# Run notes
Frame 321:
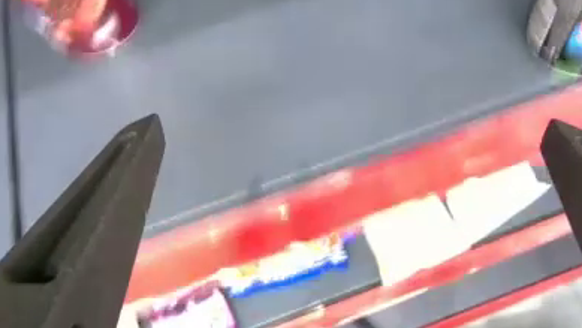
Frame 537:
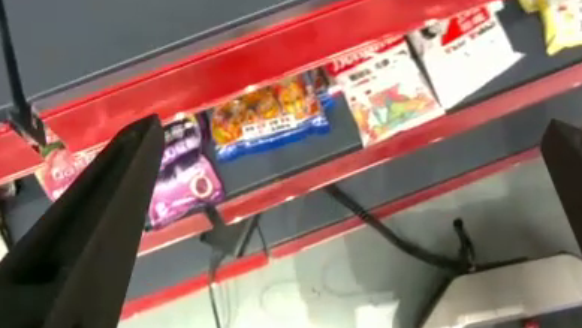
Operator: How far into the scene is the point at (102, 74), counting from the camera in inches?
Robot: 12 inches
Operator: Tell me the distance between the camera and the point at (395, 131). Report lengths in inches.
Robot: 27 inches
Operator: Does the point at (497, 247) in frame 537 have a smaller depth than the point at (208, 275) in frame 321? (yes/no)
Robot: no
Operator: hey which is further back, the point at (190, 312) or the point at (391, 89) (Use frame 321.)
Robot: the point at (190, 312)
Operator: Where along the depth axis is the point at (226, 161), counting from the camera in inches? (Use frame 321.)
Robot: 12 inches
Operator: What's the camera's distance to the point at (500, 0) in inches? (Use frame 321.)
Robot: 13 inches
